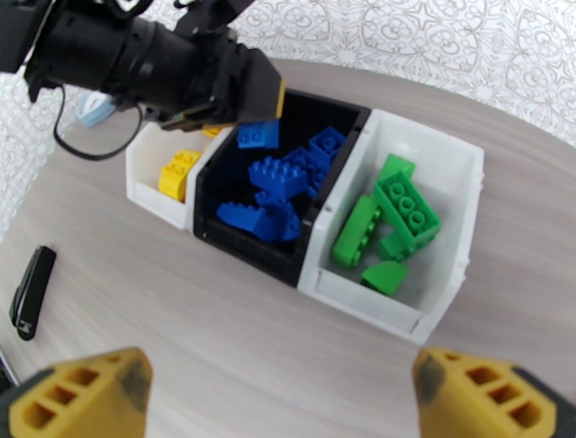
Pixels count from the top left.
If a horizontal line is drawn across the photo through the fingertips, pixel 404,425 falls below it.
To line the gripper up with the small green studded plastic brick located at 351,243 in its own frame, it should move 0.054 m to the right and 0.052 m down.
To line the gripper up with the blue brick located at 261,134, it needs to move 0.024 m to the left.
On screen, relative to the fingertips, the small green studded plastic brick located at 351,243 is higher.
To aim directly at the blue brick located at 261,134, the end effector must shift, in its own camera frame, up.
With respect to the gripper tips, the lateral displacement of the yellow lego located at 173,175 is 0.125 m to the left.
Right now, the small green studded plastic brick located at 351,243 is 0.180 m from the gripper tips.
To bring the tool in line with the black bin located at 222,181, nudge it left.
